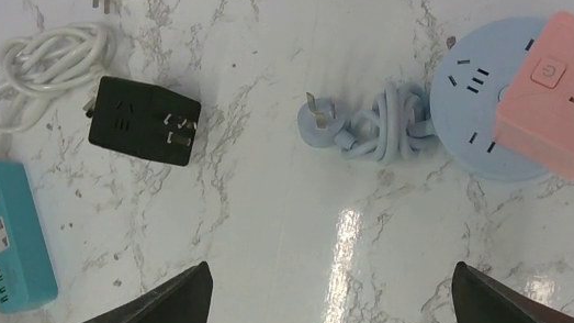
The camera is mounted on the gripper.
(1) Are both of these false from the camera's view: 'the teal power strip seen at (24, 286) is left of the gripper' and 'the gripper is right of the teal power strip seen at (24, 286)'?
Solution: no
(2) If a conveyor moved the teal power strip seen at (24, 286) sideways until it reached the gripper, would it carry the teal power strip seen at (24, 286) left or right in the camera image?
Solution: right
